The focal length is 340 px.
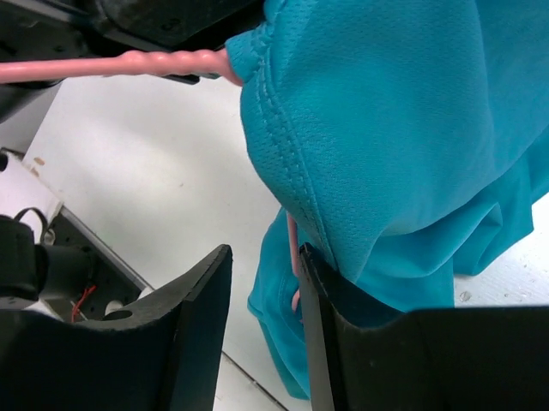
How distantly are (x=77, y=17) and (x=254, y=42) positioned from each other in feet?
0.147

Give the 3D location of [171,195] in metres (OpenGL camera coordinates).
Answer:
(-0.124, 0.015, -0.399)

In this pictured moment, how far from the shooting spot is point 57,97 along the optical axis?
548 millimetres

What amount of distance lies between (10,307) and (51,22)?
365 mm

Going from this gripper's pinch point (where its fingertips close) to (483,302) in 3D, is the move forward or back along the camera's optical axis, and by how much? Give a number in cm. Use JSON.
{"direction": "forward", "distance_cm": 9.8}

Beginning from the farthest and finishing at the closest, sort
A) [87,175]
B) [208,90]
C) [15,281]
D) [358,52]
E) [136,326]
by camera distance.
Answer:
[87,175]
[208,90]
[15,281]
[358,52]
[136,326]

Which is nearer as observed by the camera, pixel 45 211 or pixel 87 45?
pixel 87 45

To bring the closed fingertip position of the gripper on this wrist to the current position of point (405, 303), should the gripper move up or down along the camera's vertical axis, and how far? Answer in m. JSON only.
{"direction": "down", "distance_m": 0.049}

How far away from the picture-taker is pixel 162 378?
0.207 ft

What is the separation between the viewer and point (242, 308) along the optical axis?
1.083ft

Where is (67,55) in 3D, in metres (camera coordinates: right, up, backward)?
(-0.075, 0.055, -0.120)

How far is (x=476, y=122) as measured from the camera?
0.374ft

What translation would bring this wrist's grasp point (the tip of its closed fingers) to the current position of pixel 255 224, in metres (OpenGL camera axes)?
(-0.016, 0.002, -0.193)

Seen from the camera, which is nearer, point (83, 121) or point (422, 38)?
point (422, 38)

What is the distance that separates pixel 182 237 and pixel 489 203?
0.294 metres

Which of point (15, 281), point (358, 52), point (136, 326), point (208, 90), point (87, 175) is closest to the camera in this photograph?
point (136, 326)

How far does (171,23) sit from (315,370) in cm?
10.0

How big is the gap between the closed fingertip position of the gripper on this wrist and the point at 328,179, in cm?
6.2

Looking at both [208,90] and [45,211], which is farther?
[45,211]

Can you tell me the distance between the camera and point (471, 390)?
0.029 meters

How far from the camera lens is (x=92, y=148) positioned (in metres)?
0.483

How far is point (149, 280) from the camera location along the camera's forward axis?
388mm

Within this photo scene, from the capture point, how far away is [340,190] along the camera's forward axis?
100mm

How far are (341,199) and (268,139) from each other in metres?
0.028

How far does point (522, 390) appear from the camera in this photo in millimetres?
29

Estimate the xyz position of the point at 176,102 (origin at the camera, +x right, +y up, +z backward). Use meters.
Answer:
(-0.126, 0.134, -0.426)

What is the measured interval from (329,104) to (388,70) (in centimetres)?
2.0
